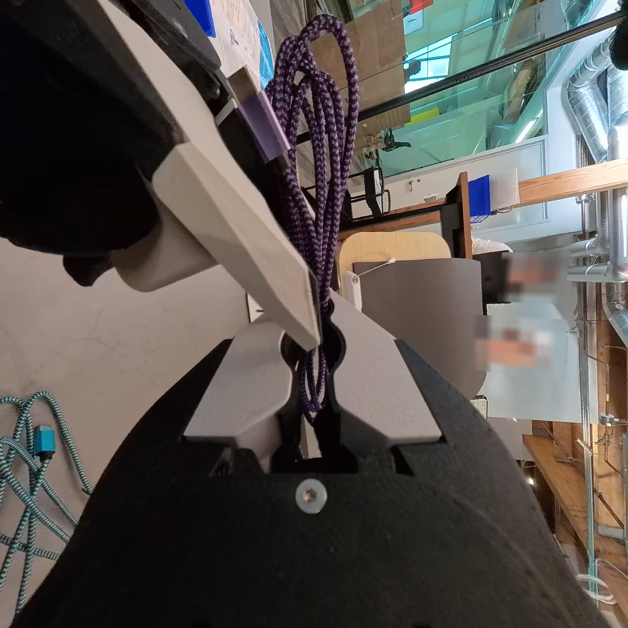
- point [546, 218] z distance from camera: 319 centimeters
- point [614, 197] depth value: 217 centimeters
- sensor-to-point [317, 81] distance: 9 centimeters
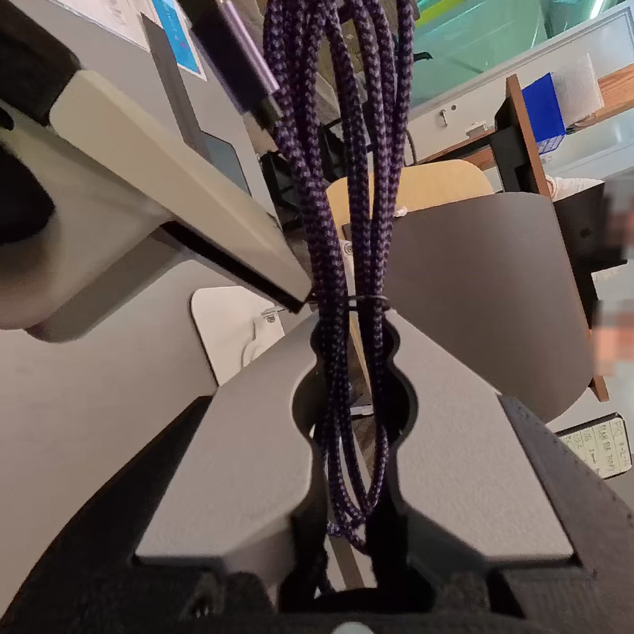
- point [437, 99] z distance from camera: 392 centimeters
- point [512, 24] depth value: 425 centimeters
- sensor-to-point [333, 97] distance: 411 centimeters
